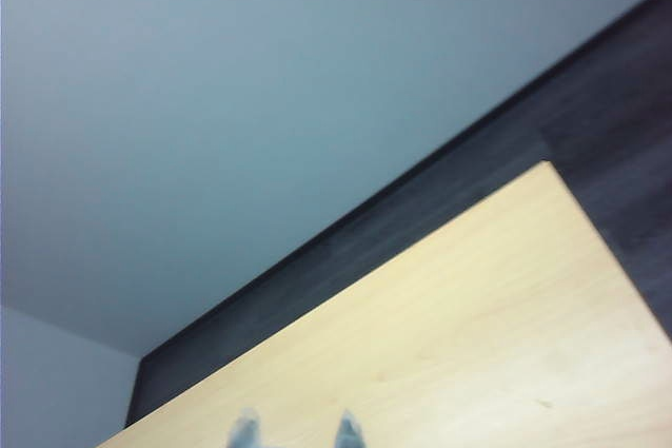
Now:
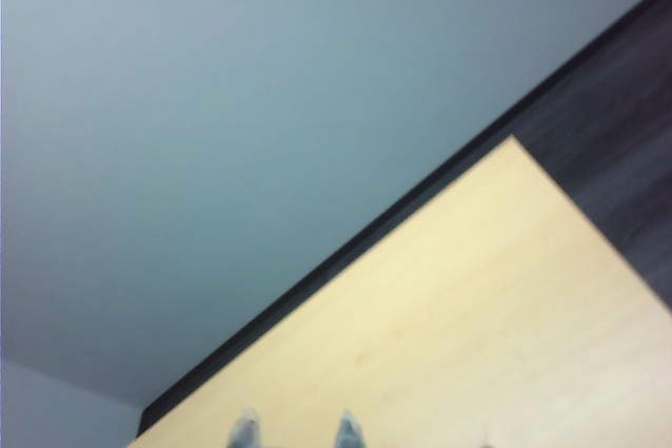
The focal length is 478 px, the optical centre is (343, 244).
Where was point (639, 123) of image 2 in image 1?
[660, 117]
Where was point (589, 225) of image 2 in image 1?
[623, 276]
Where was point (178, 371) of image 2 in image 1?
[177, 325]
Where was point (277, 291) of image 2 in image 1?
[278, 255]
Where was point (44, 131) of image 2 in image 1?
[46, 85]
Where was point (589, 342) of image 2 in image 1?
[616, 401]
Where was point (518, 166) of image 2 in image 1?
[552, 195]
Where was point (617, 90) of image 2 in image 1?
[641, 77]
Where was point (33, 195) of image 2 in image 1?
[33, 150]
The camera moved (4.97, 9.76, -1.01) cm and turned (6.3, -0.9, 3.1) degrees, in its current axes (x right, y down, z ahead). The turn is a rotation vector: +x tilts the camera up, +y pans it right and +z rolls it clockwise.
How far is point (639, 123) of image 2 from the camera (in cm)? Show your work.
Match in image 1: (660, 117)
Lens distortion: small
Corrected for the turn = (660, 117) rotated by (-6.3, 0.9, -3.1) degrees = (657, 154)
Shift in y = 154 - 123 = 31 px
Pixels from centre = 154 - 244 = -90 px
Depth = (focal length * move down - pixels from centre * move ahead) / shift = (478 * 9.76 - (-90) * (-1.01)) / 31 = (4665.28 - 90.9) / 31 = 4574.38 / 31 = 147.6 cm
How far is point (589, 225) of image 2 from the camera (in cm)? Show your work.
Match in image 1: (623, 276)
Lens distortion: small
Corrected for the turn = (623, 276) rotated by (-6.3, 0.9, -3.1) degrees = (639, 314)
Shift in y = 314 - 225 = 89 px
Pixels from centre = 314 - 244 = 70 px
Depth = (focal length * move down - pixels from centre * move ahead) / shift = (478 * 9.76 - 70 * (-1.01)) / 89 = (4665.28 - (-70.7)) / 89 = 4735.98 / 89 = 53.2 cm
